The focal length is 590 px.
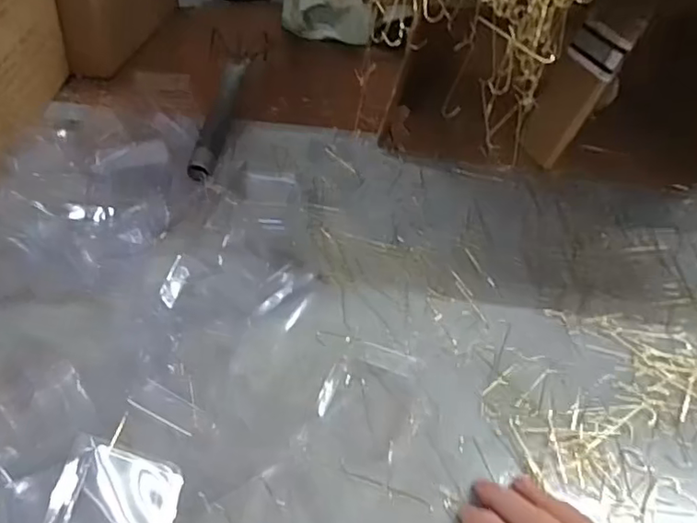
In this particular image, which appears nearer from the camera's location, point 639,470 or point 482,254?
point 639,470

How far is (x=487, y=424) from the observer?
0.434 metres

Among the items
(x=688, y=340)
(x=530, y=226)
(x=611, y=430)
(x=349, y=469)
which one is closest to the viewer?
(x=349, y=469)

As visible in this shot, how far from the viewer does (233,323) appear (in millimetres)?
460

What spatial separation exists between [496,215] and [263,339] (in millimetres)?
284

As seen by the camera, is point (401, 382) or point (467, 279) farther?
point (467, 279)

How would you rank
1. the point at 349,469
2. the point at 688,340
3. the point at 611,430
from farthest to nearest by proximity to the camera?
the point at 688,340, the point at 611,430, the point at 349,469

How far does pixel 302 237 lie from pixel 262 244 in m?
0.041

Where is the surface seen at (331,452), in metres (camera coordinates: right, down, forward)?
(-0.015, 0.130, 0.400)

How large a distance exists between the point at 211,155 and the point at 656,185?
0.474m

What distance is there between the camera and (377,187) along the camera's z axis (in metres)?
0.629

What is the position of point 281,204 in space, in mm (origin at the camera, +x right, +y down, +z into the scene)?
(-72, -56, 589)

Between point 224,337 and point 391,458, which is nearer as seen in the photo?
point 391,458

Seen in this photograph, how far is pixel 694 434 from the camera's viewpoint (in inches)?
17.99

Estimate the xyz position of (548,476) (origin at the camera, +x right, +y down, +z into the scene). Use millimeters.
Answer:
(128, 143, 413)

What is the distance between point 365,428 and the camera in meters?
0.418

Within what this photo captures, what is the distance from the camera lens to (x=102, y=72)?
0.725 meters

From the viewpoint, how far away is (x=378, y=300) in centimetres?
50.9

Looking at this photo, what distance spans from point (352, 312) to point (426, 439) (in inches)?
4.78

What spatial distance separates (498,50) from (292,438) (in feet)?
1.050

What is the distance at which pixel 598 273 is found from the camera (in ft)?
1.879

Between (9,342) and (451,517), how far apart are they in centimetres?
34.4

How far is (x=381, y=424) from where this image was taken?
423 millimetres
